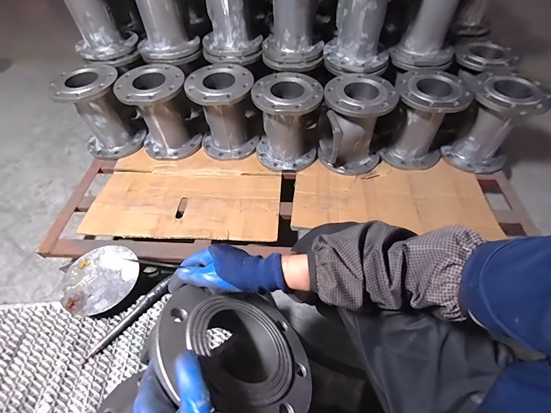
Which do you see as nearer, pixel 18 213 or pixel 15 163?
pixel 18 213

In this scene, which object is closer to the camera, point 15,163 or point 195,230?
point 195,230

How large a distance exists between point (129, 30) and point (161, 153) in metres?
0.52

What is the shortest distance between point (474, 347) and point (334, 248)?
23.0 centimetres

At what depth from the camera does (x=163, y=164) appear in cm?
101.3

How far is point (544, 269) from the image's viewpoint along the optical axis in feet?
0.68

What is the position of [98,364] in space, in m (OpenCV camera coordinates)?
(-0.360, 0.323, 0.572)

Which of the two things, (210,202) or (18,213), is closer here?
(210,202)

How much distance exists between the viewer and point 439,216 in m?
0.84

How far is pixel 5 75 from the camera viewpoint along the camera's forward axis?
1741 millimetres

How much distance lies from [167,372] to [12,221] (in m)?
1.16

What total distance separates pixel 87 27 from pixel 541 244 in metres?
1.26

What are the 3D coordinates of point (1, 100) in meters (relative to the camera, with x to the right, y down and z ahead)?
(-1.517, -0.587, 1.589)

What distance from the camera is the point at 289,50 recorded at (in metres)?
0.96

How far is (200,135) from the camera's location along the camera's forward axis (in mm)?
1091

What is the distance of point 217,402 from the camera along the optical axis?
0.914 feet

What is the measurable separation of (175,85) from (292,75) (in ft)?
1.20

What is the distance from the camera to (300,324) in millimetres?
794

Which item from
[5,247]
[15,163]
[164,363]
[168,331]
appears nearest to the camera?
[164,363]

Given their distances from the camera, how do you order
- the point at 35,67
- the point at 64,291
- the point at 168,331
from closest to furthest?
the point at 168,331, the point at 64,291, the point at 35,67

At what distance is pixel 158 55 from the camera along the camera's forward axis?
970 millimetres

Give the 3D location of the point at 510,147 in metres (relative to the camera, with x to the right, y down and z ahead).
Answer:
(1.006, -0.254, 1.202)

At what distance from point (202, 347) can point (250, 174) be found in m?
0.72
